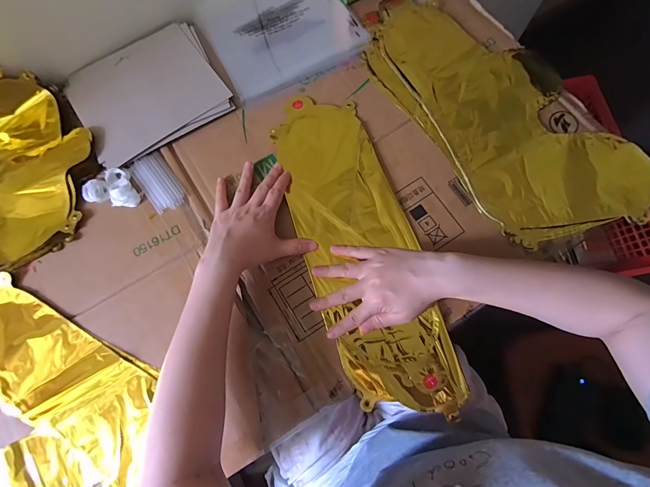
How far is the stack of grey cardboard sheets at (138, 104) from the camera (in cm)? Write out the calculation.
Edge pixels: (82, 125), (209, 61)
True span ≈ 20.4 cm
Apparent span = sqrt((209 - 82)^2 + (125 - 61)^2) = 142 px
Focal length ≈ 330 px
Distance from the camera = focal length * true span / apparent span = 330 * 20.4 / 142 = 47.4 cm
